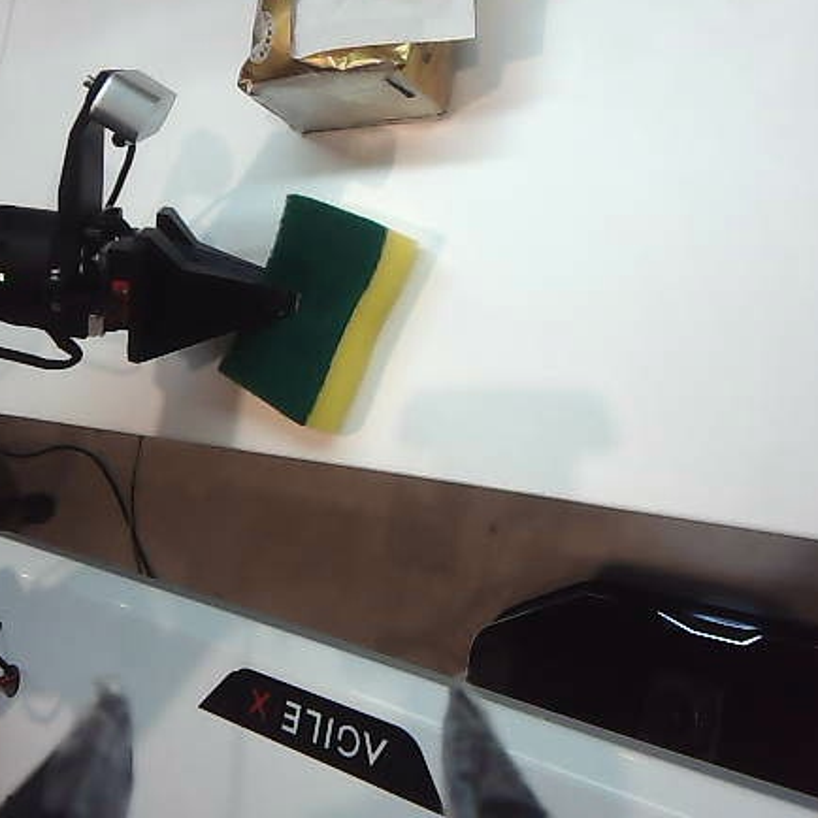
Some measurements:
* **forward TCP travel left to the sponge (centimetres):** 31
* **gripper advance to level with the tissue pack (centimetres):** 35
